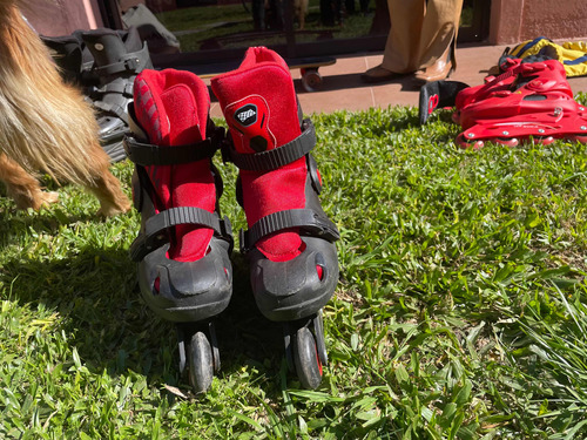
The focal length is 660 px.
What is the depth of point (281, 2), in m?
2.353
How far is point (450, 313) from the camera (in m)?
0.832
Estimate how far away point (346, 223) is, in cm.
105.1
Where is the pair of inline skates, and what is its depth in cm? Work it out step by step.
Location: (197, 218)
Endpoints: (195, 75), (303, 385)
Apparent span = √((303 - 195)² + (385 - 75)²) = 328 px
Actual span ≈ 38.2 cm
Distance from the camera = focal length × actual span / apparent span = 660 × 38.2 / 328 = 76.9 cm
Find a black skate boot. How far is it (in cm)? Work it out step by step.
Location: (114, 81)
Endpoints: (112, 161), (116, 31)
Apparent span = √((116 - 112)² + (161 - 31)²) = 130 px
Actual span ≈ 28.3 cm
Distance from the camera = focal length × actual span / apparent span = 660 × 28.3 / 130 = 143.7 cm
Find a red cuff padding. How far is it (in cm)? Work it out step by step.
Location: (261, 132)
Endpoints: (251, 49), (284, 261)
Apparent span = √((284 - 251)² + (261 - 49)²) = 215 px
Actual span ≈ 25.0 cm
Distance from the camera = focal length × actual span / apparent span = 660 × 25.0 / 215 = 76.7 cm
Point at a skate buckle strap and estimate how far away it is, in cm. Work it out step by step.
Location: (173, 221)
Endpoints: (130, 245), (227, 217)
Apparent span = √((227 - 130)² + (245 - 217)²) = 101 px
Actual span ≈ 11.6 cm
Distance from the camera = focal length × actual span / apparent span = 660 × 11.6 / 101 = 75.8 cm
